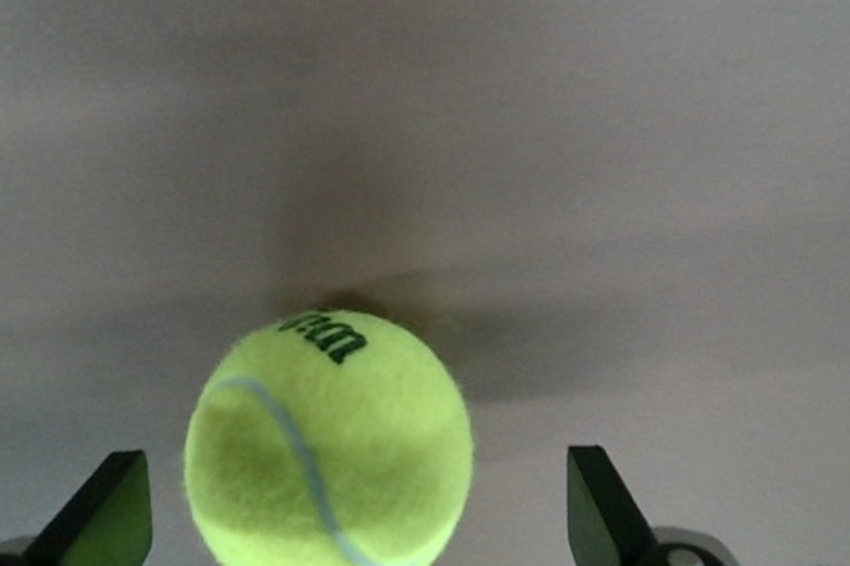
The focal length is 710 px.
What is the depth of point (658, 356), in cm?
18.6
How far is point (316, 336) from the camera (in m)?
0.152
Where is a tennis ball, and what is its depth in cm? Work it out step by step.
Pixel: (330, 447)
Endpoints: (185, 460), (471, 460)
Size in pixels = 471 - 185 = 286 px
True size ≈ 6.0 cm
Distance = focal length * true size / size in pixels = 710 * 6.0 / 286 = 14.9 cm
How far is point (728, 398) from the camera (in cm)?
19.0
